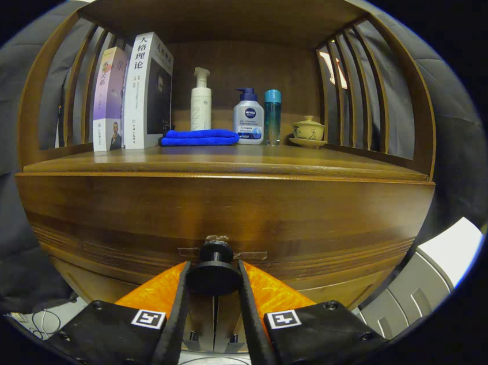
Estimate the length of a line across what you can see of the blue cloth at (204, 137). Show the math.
True span ≈ 13.5 cm
Edges: (160, 138), (238, 137)
Apparent span = √((238 − 160)² + (138 − 137)²) = 78 px
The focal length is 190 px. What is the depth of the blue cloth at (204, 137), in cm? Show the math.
Depth = focal length × true span ÷ apparent span = 190 × 13.5 ÷ 78 = 32.9 cm
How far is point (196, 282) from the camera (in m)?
0.116
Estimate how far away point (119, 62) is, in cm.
23.2
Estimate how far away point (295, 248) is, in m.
0.155
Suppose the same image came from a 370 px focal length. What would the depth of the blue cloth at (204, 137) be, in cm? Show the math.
Depth = focal length × true span ÷ apparent span = 370 × 13.5 ÷ 78 = 64.0 cm
